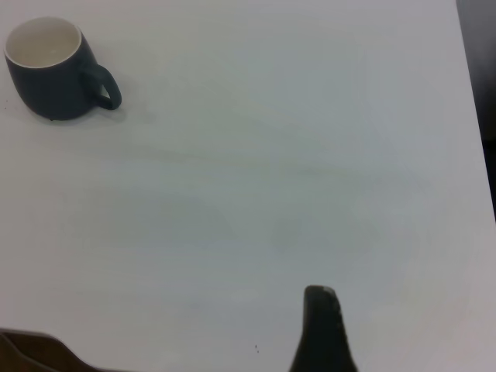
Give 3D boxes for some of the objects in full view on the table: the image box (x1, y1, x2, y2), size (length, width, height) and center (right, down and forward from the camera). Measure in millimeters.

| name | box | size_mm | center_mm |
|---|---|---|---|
| dark blue mug | [4, 17, 122, 120] | [104, 67, 95] | [-202, -126, 538] |

